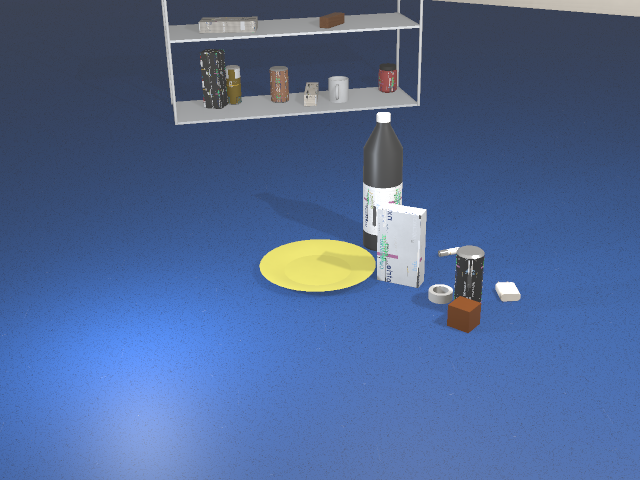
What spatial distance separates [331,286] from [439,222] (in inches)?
17.18

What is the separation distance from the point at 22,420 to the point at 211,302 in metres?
0.46

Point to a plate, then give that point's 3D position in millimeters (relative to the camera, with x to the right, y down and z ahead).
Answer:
(317, 265), at (-6, 56, 1833)

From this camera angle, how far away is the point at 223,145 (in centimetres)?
261.1

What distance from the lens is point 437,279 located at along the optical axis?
5.811ft

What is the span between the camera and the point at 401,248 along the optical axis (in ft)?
5.63

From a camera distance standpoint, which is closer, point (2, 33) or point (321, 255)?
point (321, 255)

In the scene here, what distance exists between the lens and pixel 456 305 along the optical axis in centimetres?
157.5

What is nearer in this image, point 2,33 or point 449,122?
point 449,122

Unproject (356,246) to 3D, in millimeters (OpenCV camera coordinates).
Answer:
(83, 15, 1885)

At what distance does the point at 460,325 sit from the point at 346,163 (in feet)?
3.16

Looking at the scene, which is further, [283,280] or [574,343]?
[283,280]

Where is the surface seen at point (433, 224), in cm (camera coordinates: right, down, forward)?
(27.7, -3.8, 203.1)

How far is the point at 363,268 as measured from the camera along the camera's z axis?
1.80 metres

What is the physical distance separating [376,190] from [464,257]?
1.106 feet

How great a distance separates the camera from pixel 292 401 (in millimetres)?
1388

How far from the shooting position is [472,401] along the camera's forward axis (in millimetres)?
1378

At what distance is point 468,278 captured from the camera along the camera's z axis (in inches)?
62.42

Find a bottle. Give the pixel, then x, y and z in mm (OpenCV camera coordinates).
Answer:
(380, 175), at (132, -141, 1822)
